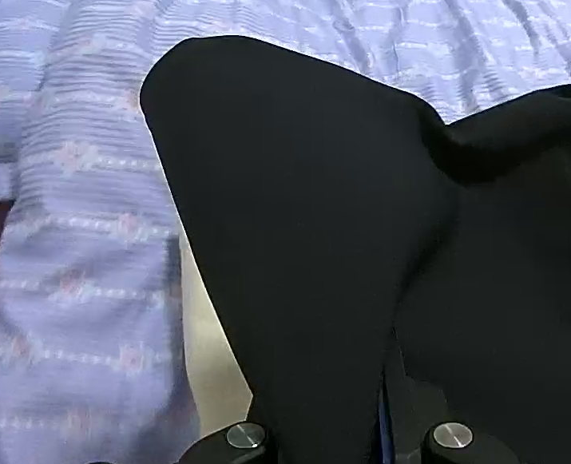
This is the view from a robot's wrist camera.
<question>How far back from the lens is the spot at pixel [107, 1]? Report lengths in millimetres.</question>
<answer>Approx. 406 mm</answer>
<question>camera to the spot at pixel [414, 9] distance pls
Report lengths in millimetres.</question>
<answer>Approx. 546 mm</answer>
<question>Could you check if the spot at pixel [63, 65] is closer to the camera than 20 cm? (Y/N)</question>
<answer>N</answer>
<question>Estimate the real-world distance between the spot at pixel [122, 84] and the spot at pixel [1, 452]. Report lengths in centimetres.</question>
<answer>Approx. 29.9 cm</answer>
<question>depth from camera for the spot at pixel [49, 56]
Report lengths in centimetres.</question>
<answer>Approx. 39.9 cm</answer>
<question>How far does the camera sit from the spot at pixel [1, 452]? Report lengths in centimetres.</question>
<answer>Approx. 27.8 cm</answer>
